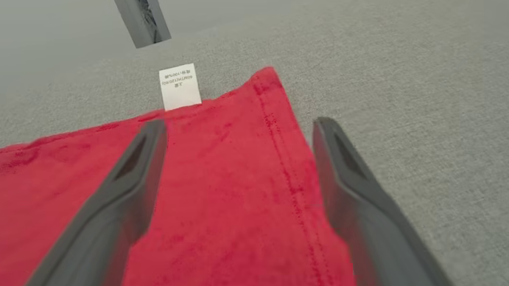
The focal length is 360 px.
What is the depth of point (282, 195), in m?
0.17
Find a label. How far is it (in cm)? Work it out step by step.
Location: (179, 86)
Edges: (175, 67), (183, 106)
Size in the image = sqrt((183 - 175)^2 + (106 - 67)^2) = 40 px
Physical size ≈ 2.8 cm
Distance = focal length * physical size / size in the image = 360 * 2.8 / 40 = 25.2 cm
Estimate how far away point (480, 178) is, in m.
0.17
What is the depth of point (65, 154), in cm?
23.6
